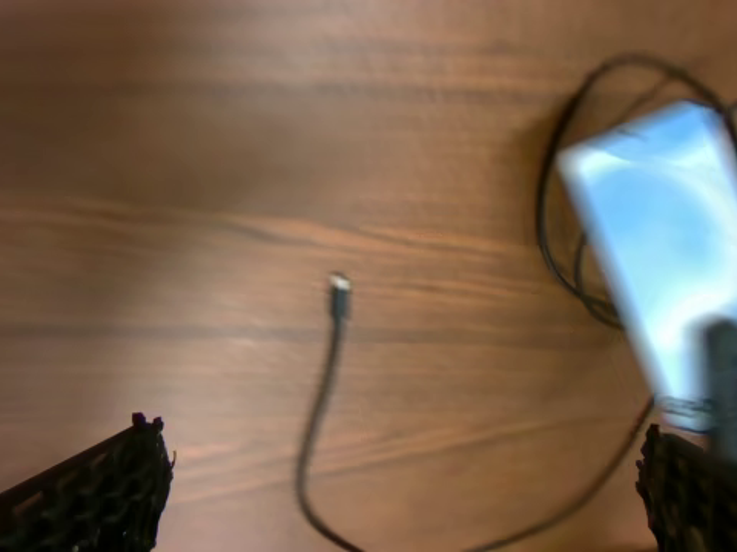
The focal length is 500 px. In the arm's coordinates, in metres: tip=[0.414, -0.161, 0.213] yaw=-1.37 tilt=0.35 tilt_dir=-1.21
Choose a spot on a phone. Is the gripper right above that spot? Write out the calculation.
Phone: at (665, 206)
Spot straight below the gripper: (278, 193)
Offset right in the image ~ 0.180 m
Offset up in the image ~ 0.005 m (measured parallel to the ground, though from here the point appears below the landing spot)
Image right, in the arm's axes = (cos(yaw), sin(yaw)) = (cos(-1.37), sin(-1.37)) = (0.199, -0.980)
Image up, in the arm's axes = (-sin(yaw), cos(yaw)) = (0.980, 0.199)
Move = offset right * image right + offset up * image up = 0.180 * (0.199, -0.980) + 0.005 * (0.980, 0.199) = (0.041, -0.175) m
New position = tip + move = (0.414, -0.161) + (0.041, -0.175) = (0.455, -0.336) m
Length of the move = sqrt(0.041**2 + (-0.175)**2) = 0.180 m
Lined up (within 0.02 m)? 0.180 >= 0.02, so no
